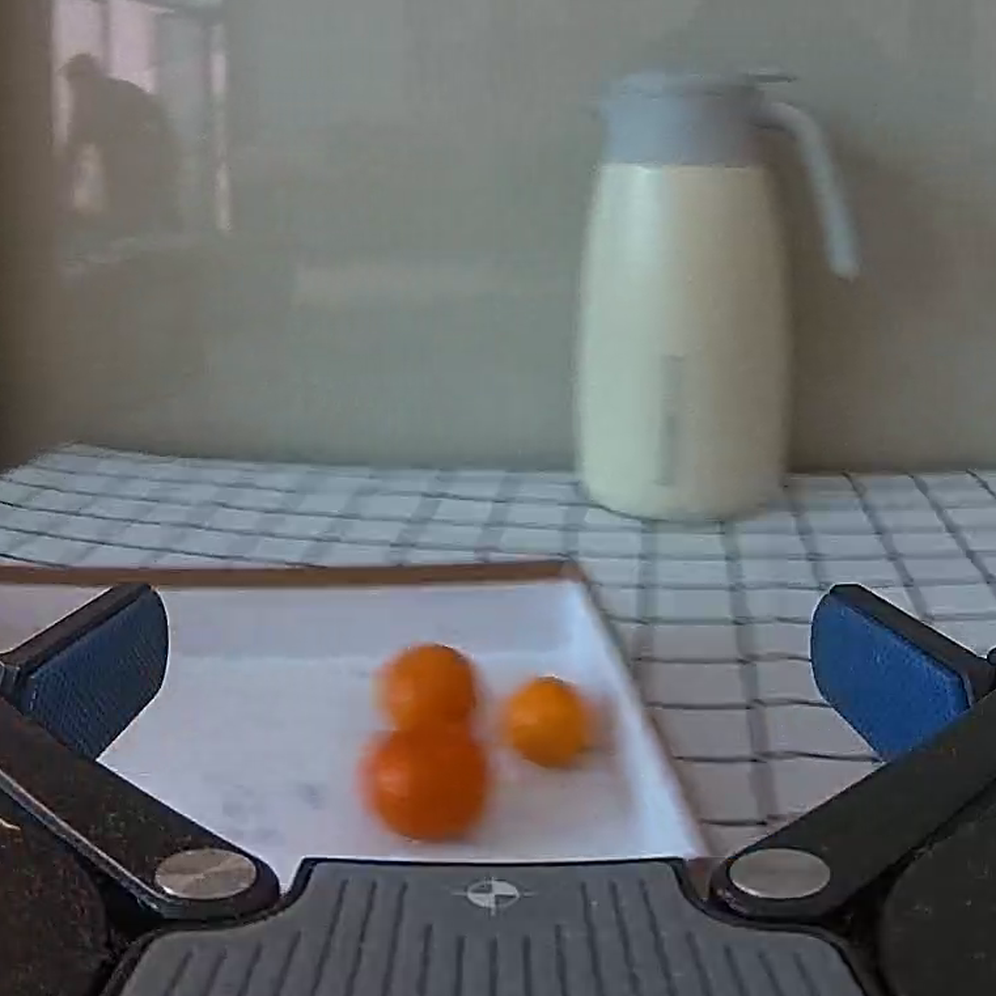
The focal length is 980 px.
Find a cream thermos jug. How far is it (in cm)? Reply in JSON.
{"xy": [687, 335], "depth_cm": 56.1}
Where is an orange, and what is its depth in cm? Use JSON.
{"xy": [426, 779], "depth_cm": 28.8}
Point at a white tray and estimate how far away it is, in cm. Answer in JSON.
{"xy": [258, 725], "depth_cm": 36.3}
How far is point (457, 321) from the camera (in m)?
0.704
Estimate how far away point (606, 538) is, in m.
0.567
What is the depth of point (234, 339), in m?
0.735
